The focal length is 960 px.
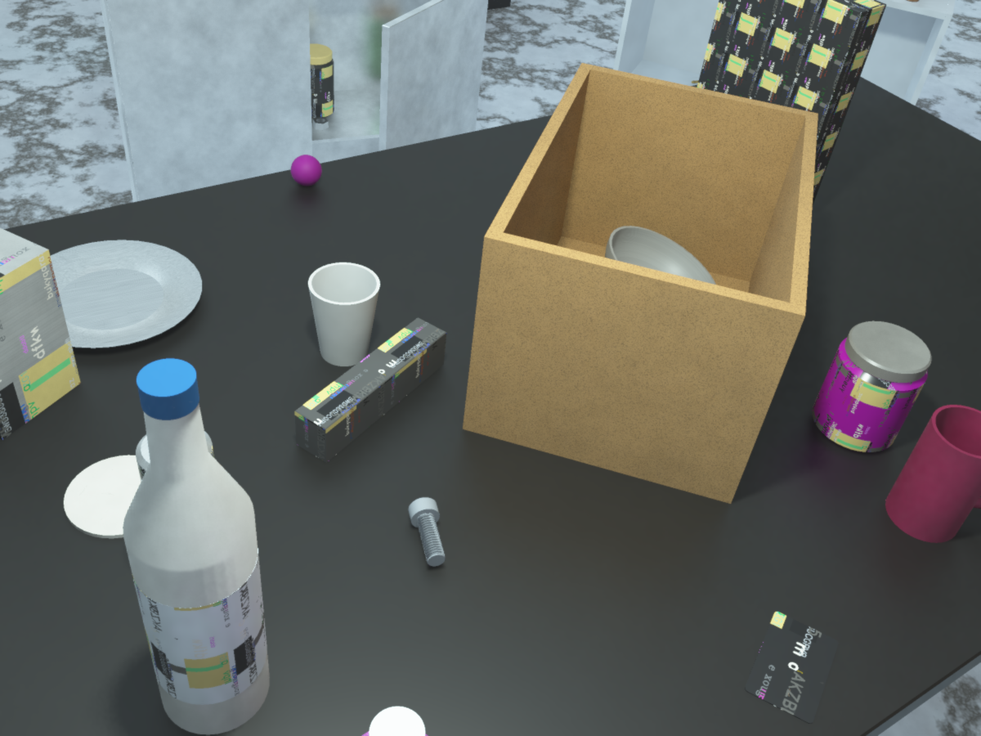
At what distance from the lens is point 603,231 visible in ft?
3.86

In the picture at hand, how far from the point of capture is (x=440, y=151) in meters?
1.33

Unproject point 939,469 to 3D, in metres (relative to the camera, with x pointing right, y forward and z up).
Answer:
(0.387, 0.830, -0.088)

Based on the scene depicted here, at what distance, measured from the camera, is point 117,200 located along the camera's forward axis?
265.1cm

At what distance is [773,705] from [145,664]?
18.57 inches

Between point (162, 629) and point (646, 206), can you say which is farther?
point (646, 206)

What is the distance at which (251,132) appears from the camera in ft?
5.66

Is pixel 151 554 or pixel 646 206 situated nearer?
pixel 151 554

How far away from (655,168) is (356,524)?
0.55 m

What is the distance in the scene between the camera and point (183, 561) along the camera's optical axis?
0.55m

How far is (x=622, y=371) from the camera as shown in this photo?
82.9 centimetres

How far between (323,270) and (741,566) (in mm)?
483

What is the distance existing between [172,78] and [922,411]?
126.9cm

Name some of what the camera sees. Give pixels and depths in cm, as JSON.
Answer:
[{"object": "bottle", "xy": [195, 564], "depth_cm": 55.3}, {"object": "plate", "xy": [123, 291], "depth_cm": 102.7}]

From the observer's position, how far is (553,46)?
3763mm

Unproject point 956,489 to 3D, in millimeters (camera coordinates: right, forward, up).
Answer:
(402, 831, -105)

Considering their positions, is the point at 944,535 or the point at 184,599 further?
the point at 944,535

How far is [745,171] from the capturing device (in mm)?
1077
